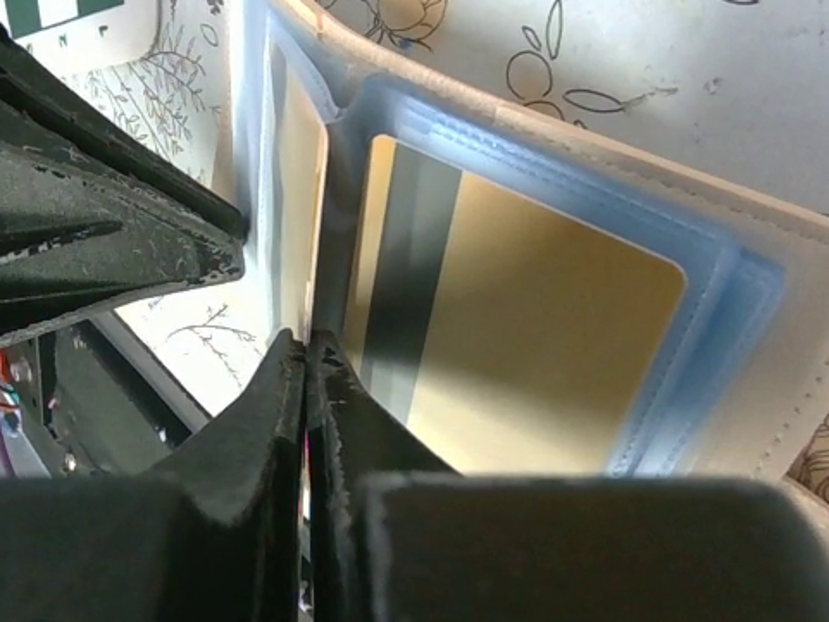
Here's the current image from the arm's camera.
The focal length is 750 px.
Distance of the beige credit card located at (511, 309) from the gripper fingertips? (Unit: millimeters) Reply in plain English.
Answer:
Straight-line range from the fingertips to the beige credit card located at (511, 309): 40mm.
